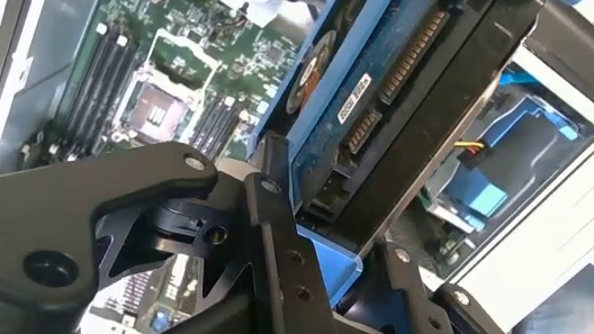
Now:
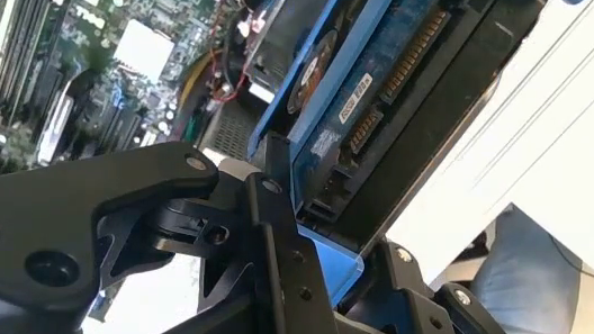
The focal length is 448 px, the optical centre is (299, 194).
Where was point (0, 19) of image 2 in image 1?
[182, 126]
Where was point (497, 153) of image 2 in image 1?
[582, 222]
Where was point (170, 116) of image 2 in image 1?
hidden
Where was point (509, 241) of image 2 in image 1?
hidden
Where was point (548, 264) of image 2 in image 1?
[593, 295]
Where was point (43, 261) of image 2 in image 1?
on the gripper
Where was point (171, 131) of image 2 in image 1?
hidden
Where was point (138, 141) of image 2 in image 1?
hidden
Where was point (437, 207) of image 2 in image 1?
[524, 265]
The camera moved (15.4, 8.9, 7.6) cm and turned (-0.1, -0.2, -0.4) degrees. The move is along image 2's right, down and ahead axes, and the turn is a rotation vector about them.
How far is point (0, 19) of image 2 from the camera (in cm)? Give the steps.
In image 1: (182, 126)
Lens distortion: small
Corrected for the turn = (182, 126) rotated by (0.1, 0.2, 0.4) degrees = (184, 124)
Disparity in x = 184 - 0 = 184 px
Pixels from centre = 184 - 299 = -115 px
Depth = (focal length * move right - pixels from centre * move ahead) / disparity = (448 * 15.4 - (-115) * 7.6) / 184 = (6899.2 - (-874)) / 184 = 7773.2 / 184 = 42.2 cm
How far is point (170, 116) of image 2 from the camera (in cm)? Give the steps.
In image 1: hidden, so can't triangulate
Depth by eye: about 46.6 cm
